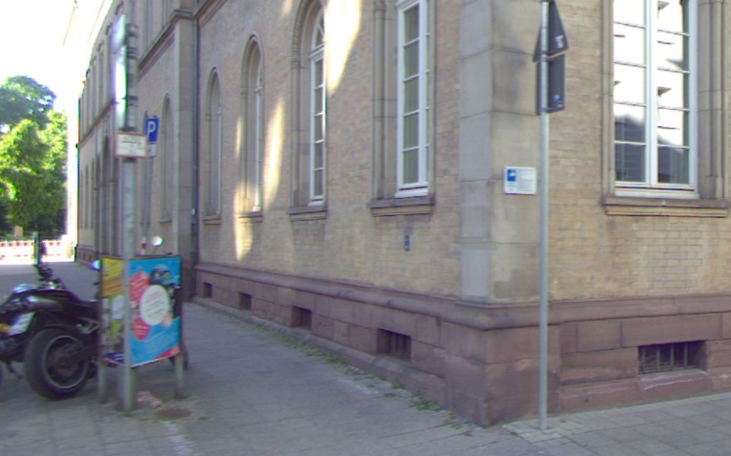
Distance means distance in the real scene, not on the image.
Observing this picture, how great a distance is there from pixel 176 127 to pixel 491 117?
40.8ft

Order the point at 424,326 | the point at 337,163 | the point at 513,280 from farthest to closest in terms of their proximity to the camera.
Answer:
the point at 337,163 → the point at 424,326 → the point at 513,280

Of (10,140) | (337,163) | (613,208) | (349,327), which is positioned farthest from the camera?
(10,140)

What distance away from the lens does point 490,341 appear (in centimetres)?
623

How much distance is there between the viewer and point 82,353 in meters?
8.23

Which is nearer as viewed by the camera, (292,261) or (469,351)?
(469,351)

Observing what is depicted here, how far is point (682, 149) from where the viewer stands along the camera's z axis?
7462 millimetres

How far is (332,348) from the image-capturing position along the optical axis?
9366mm

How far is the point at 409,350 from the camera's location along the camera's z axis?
767 cm

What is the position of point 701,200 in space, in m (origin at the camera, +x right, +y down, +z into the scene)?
(3.20, -0.26, 7.20)

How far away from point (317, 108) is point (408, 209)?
3247 millimetres

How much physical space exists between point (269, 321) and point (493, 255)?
19.2 ft

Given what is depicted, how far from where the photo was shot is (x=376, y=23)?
873 centimetres

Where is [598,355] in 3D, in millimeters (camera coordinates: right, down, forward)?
(2004, 1072, 6681)

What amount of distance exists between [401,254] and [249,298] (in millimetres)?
5585

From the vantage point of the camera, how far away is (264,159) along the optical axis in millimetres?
12609

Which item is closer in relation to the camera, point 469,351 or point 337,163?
point 469,351

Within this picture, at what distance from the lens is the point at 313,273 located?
10.5 metres

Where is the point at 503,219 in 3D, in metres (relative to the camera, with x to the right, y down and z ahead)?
(1.11, -0.06, 6.34)

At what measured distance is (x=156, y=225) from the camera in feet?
66.5

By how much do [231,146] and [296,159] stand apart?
334 centimetres

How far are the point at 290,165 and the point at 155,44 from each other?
10121 mm

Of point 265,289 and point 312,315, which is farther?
point 265,289
